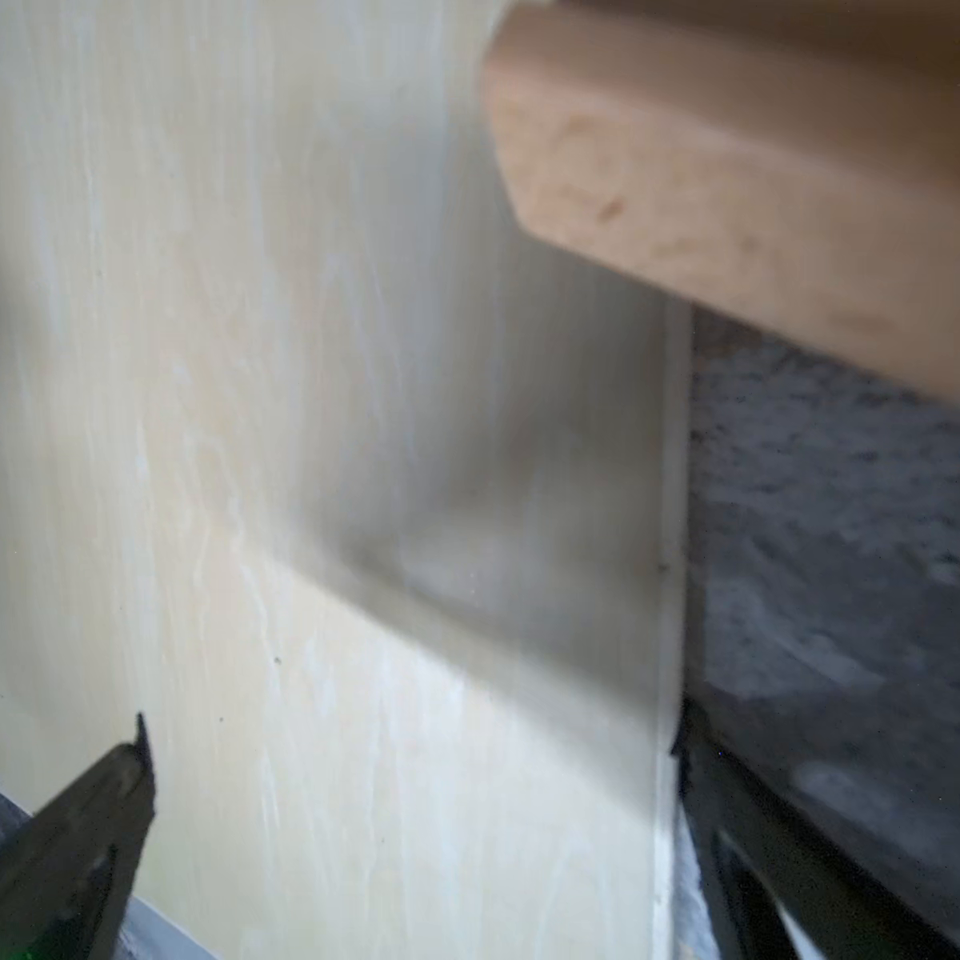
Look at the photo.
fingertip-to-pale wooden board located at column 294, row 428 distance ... 0.072 m
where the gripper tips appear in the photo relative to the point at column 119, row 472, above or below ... below
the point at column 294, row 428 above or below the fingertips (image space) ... above
